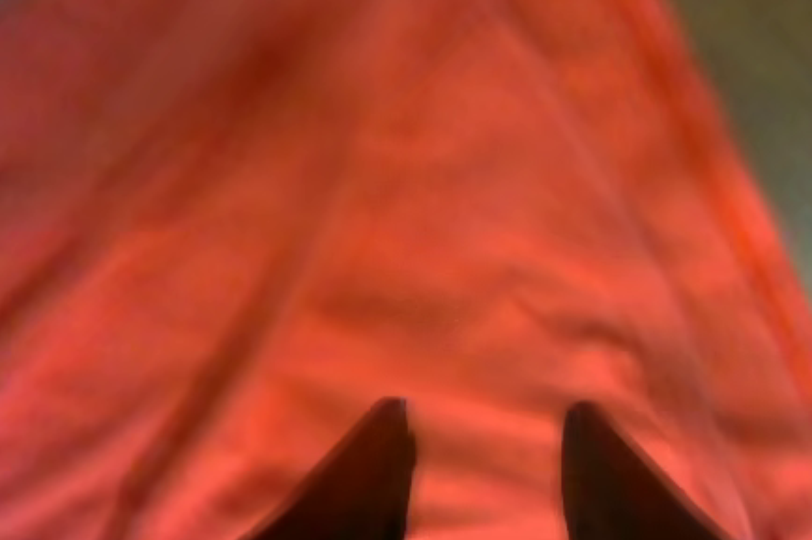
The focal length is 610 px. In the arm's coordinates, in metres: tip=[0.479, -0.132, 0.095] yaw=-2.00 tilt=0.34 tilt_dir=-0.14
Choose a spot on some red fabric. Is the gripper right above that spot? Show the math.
Red fabric: pixel (322, 172)
Where the gripper would land: (516, 288)
Gap right in the image: about -0.061 m
Gap up in the image: about 0.036 m
Image right, in the arm's axes = (cos(yaw), sin(yaw)) = (cos(-2.00), sin(-2.00)) = (-0.416, -0.909)
Image up, in the arm's axes = (-sin(yaw), cos(yaw)) = (0.909, -0.416)
Move = gap right * image right + gap up * image up = -0.061 * (-0.416, -0.909) + 0.036 * (0.909, -0.416) = (0.058, 0.040) m
Goal = tip + move = (0.479, -0.132) + (0.058, 0.040) = (0.537, -0.092) m
Distance to move = sqrt(0.058^2 + 0.040^2) = 0.070 m
Lined up (within 0.02 m)? 0.070 >= 0.02, so no
